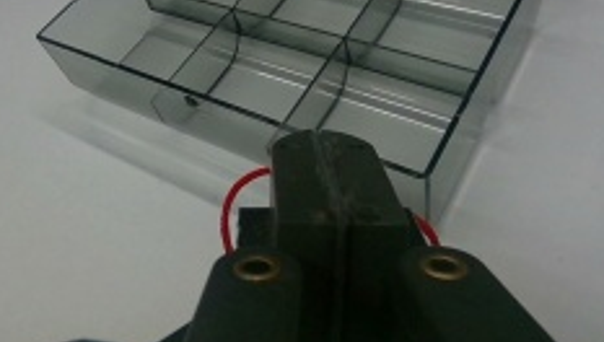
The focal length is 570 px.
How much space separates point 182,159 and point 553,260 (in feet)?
0.486

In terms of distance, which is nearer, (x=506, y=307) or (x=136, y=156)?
(x=506, y=307)

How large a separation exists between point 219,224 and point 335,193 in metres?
0.141

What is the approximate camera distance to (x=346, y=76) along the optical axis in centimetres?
24.2

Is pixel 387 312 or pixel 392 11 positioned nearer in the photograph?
pixel 387 312

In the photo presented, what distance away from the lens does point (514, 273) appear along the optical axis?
0.627ft

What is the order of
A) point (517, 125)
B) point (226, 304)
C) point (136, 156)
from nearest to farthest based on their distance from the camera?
point (226, 304) → point (517, 125) → point (136, 156)

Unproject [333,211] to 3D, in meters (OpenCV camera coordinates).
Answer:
(0.004, 0.006, 0.082)

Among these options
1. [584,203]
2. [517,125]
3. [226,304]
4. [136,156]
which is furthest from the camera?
[136,156]

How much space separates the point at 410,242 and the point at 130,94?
182mm

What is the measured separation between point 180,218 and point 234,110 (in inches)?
2.30

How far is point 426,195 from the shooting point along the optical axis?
17.1 centimetres

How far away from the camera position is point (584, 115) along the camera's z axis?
220mm

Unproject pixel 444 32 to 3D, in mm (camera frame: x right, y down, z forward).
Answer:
(64, -63, 255)

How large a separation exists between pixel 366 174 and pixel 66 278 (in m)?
0.170

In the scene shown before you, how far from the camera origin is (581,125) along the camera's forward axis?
0.217 m

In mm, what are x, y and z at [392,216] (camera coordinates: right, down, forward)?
(12, 6, 80)

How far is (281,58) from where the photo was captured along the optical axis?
0.260 m

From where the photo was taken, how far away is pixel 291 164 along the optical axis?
95 millimetres

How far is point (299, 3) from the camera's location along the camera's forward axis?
0.931ft

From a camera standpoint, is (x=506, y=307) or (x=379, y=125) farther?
(x=379, y=125)

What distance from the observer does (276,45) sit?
0.260m
